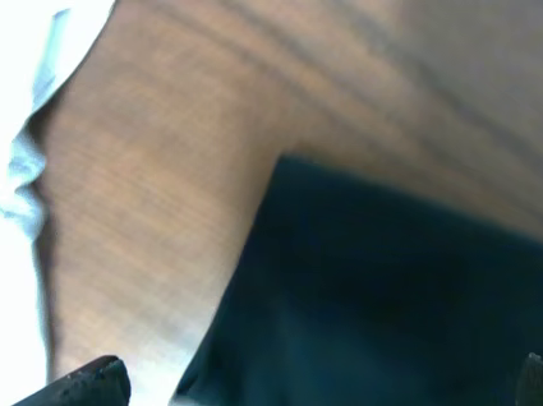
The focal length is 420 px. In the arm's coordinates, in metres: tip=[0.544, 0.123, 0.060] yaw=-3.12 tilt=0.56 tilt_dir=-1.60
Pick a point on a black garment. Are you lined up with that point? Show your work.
Black garment: at (392, 304)
Where the gripper would land: (315, 335)
Gap right in the image: about 0.030 m
Gap up in the image: about 0.012 m
Image right, in the arm's axes = (cos(yaw), sin(yaw)) = (cos(-3.12), sin(-3.12)) = (-1.000, -0.022)
Image up, in the arm's axes = (-sin(yaw), cos(yaw)) = (0.022, -1.000)
Move = gap right * image right + gap up * image up = 0.030 * (-1.000, -0.022) + 0.012 * (0.022, -1.000) = (-0.030, -0.013) m
Goal = tip + move = (0.544, 0.123) + (-0.030, -0.013) = (0.514, 0.110) m
Length of the move = sqrt((-0.030)^2 + (-0.013)^2) = 0.033 m
Lined up (within 0.02 m)? 0.033 >= 0.02, so no
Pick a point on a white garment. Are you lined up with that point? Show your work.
White garment: at (27, 38)
Where the gripper would land: (315, 335)
Gap right in the image: about -0.108 m
Gap up in the image: about 0.109 m
Image right, in the arm's axes = (cos(yaw), sin(yaw)) = (cos(-3.12), sin(-3.12)) = (-1.000, -0.022)
Image up, in the arm's axes = (-sin(yaw), cos(yaw)) = (0.022, -1.000)
Move = gap right * image right + gap up * image up = -0.108 * (-1.000, -0.022) + 0.109 * (0.022, -1.000) = (0.110, -0.107) m
Goal = tip + move = (0.544, 0.123) + (0.110, -0.107) = (0.654, 0.016) m
Length of the move = sqrt(0.110^2 + (-0.107)^2) = 0.153 m
Lined up (within 0.02 m)? 0.153 >= 0.02, so no
